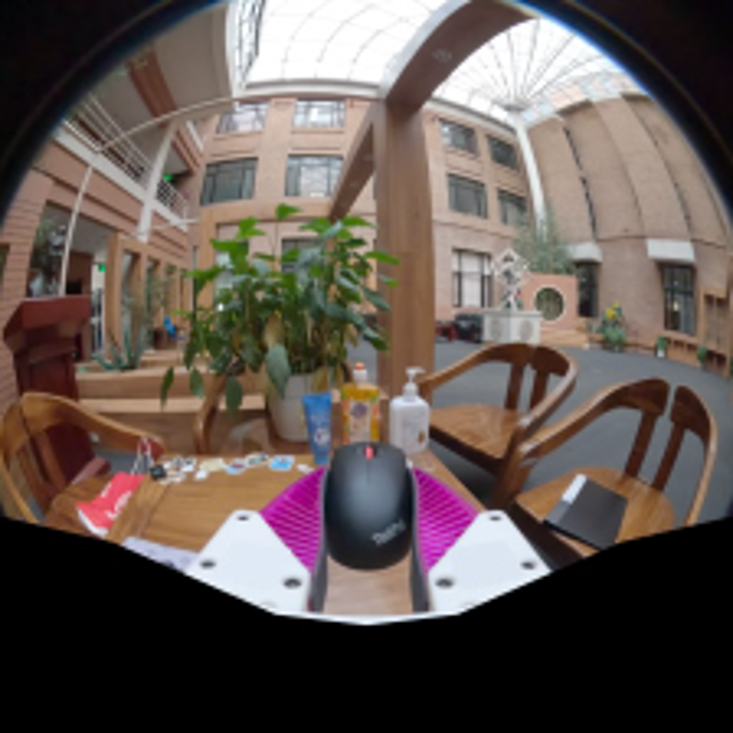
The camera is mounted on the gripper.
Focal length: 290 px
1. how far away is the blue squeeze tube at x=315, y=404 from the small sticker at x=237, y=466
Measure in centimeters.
~23.9 cm
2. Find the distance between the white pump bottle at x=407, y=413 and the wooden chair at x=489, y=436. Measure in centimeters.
~63.5 cm
